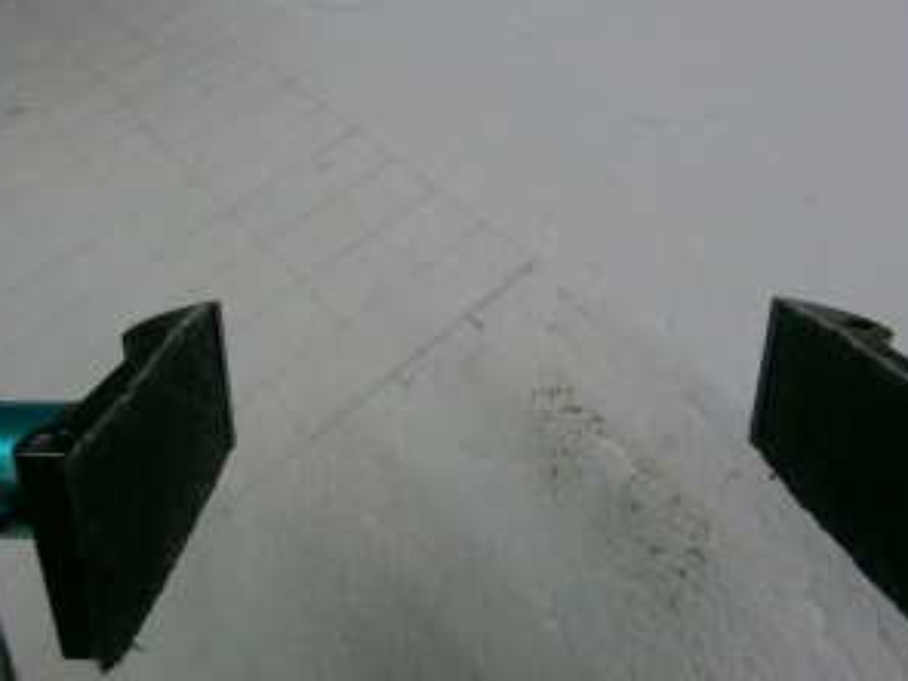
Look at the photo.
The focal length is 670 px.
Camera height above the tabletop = 135mm.
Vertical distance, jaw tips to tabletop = 41mm.
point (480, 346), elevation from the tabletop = 0mm.
